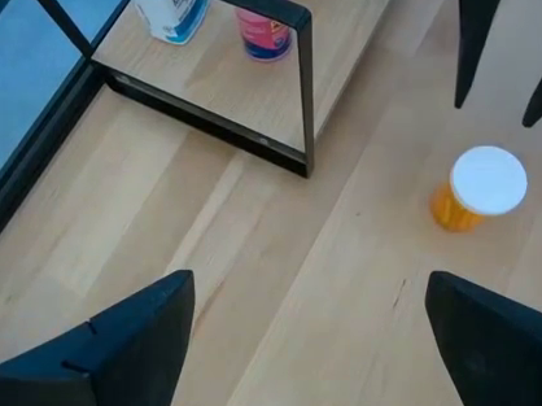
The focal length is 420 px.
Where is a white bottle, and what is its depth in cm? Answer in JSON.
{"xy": [179, 22], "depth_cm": 31.5}
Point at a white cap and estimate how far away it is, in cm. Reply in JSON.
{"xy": [488, 171], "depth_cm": 26.7}
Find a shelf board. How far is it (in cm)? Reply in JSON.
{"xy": [205, 70], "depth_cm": 32.8}
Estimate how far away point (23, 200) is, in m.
0.364
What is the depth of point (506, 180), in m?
0.264
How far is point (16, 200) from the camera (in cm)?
35.9
